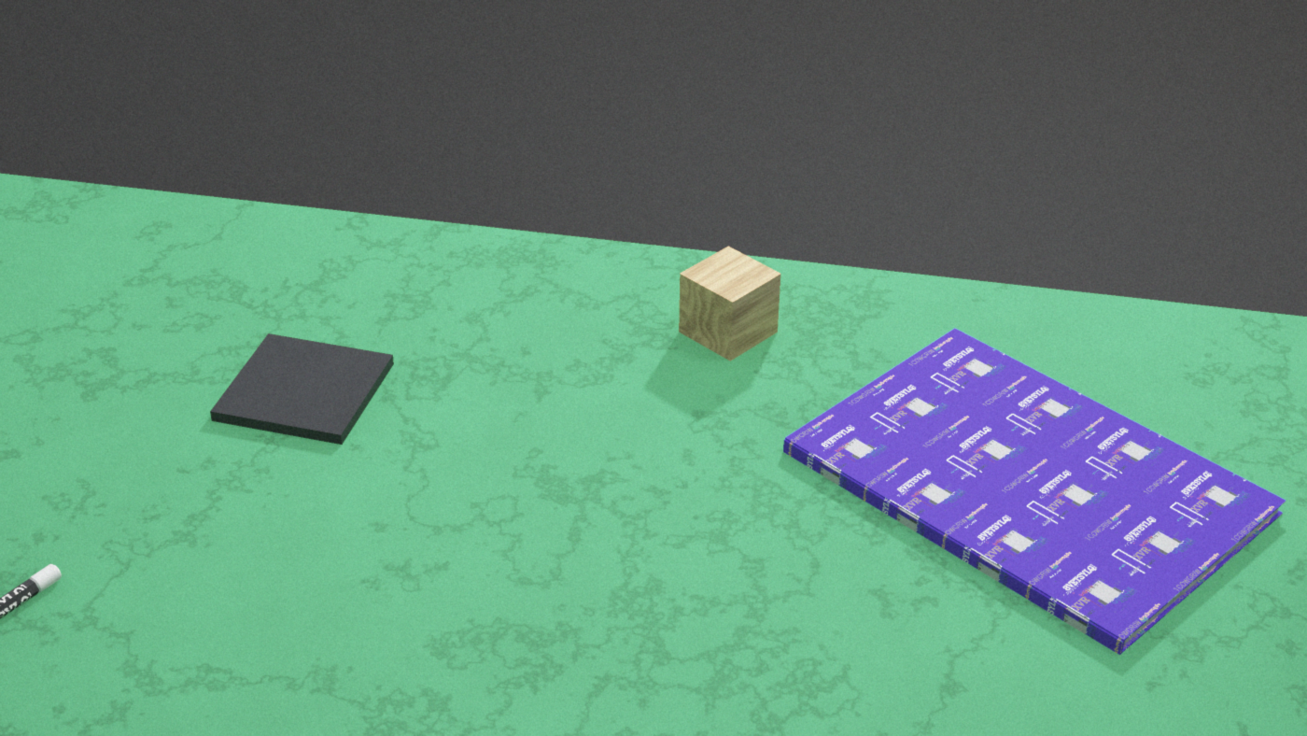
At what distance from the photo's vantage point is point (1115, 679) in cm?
90.7

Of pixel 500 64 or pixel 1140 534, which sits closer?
pixel 1140 534

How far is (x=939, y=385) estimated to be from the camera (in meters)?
1.075

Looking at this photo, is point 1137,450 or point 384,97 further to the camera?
point 384,97

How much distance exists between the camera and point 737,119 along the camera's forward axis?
2.662 metres

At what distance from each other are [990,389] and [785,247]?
1340 mm

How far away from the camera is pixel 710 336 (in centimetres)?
111.0

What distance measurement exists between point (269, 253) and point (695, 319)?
0.895ft

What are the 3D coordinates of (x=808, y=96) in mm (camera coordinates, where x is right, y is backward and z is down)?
(214, -2715, -375)

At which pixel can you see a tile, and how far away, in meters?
(302, 389), 1.071 meters

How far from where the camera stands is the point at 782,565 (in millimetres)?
969

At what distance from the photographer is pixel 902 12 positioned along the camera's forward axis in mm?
2929

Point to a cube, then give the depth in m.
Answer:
(729, 303), 1.085 m

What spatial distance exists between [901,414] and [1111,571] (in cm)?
15.3

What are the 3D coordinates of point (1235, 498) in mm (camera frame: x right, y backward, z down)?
(296, -999, 66)

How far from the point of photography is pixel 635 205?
248.0 cm

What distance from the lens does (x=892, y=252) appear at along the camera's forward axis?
94.32 inches

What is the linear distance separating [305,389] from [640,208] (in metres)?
1.429

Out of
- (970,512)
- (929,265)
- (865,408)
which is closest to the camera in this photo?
(970,512)
